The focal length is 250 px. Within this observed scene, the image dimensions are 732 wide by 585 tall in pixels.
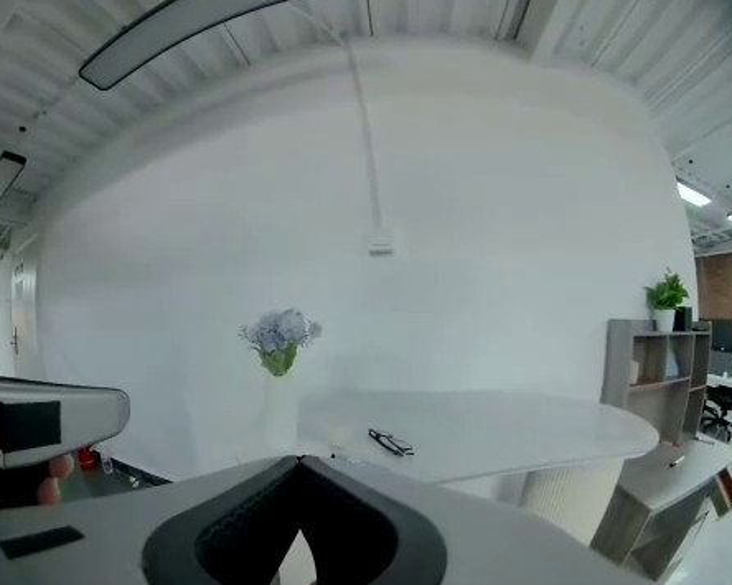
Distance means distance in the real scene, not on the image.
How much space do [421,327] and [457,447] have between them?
499 mm

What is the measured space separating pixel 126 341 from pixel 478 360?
1.776 m

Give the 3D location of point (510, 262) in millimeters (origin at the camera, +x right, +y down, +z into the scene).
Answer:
(563, -126, 968)

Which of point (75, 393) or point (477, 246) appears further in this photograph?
point (477, 246)

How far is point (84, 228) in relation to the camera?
1.074m

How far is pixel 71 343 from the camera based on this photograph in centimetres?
98.7

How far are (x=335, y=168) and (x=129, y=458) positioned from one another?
2057 mm

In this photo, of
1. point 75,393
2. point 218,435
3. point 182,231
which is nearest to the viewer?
point 75,393

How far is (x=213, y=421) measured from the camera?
3.009 ft

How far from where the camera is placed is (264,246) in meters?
1.000

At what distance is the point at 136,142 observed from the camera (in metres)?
1.118

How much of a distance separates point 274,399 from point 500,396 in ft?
2.676

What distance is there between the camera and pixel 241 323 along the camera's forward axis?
968 millimetres

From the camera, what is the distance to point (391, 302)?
3.160 feet

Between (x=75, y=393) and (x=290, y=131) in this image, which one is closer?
(x=75, y=393)

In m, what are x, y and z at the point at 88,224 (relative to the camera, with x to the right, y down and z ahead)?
(-1.866, -0.596, 1.075)

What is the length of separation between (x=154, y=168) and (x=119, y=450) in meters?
1.842

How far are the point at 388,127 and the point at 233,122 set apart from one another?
0.775 m

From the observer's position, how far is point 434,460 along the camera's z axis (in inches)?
17.44

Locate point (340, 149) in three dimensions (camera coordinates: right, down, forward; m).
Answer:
(-0.086, -0.622, 1.038)

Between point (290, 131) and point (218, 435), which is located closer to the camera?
point (218, 435)

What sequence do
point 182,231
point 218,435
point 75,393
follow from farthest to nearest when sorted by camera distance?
point 182,231
point 218,435
point 75,393

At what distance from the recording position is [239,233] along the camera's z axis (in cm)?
101.1
